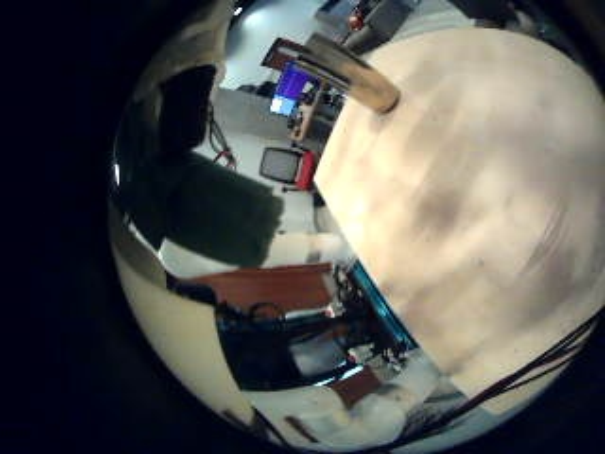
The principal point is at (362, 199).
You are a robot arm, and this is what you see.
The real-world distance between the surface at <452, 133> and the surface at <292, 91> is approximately 183.4 centimeters.
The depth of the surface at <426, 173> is 26.6 centimeters.
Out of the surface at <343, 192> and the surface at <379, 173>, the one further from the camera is the surface at <343, 192>.
